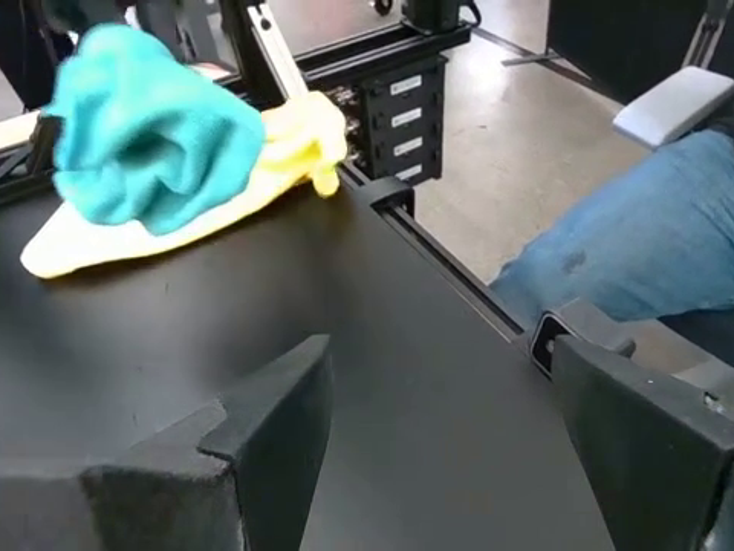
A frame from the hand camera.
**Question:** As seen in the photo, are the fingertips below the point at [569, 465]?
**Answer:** no

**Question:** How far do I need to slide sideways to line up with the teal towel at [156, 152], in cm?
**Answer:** 13.8 left

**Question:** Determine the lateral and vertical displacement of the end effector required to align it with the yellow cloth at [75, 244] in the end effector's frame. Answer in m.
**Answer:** 0.257 left / 0.046 down

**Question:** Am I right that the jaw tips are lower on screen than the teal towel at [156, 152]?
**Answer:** yes

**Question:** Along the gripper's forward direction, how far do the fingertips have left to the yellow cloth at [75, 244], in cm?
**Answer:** 26.2

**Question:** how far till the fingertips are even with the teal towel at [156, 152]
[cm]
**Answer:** 16.8

